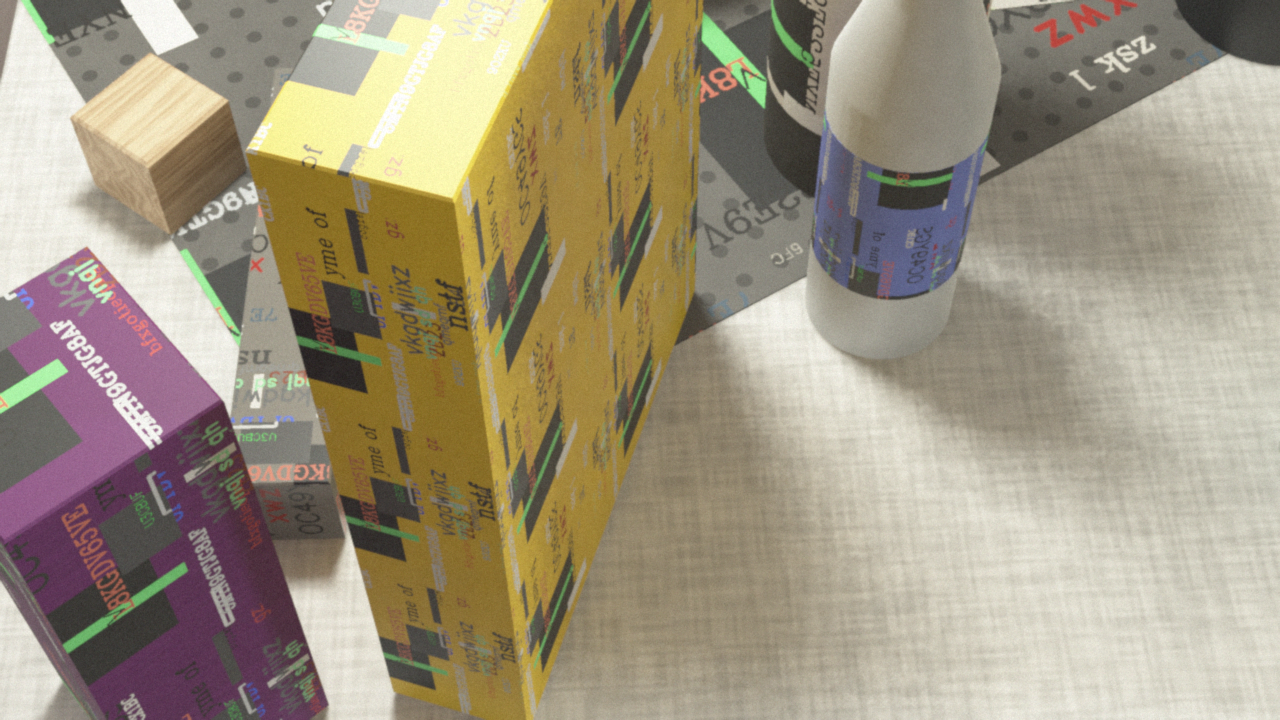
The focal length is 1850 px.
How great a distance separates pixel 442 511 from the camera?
53.9cm

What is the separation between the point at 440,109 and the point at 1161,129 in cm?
47.8

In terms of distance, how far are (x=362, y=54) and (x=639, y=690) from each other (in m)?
0.303

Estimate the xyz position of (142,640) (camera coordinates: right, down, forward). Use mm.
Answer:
(-148, 84, 551)

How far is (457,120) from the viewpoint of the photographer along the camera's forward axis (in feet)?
1.408

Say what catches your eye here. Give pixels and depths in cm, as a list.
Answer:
- block [160,142]: 75.5 cm

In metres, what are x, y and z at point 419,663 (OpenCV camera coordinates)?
(-0.076, 0.104, 0.636)

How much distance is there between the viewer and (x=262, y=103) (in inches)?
32.67

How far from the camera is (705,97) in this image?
0.830 m

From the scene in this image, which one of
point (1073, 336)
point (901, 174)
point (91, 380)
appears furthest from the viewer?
point (1073, 336)

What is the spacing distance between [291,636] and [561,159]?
0.678ft

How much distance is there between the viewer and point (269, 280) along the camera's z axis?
28.37 inches

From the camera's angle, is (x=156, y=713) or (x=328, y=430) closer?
(x=328, y=430)

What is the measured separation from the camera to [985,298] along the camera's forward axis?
76.6cm

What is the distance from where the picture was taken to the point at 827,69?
731 millimetres

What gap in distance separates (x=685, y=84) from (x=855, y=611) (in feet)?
0.668

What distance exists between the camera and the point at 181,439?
1.640 ft

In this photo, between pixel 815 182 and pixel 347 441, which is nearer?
pixel 347 441
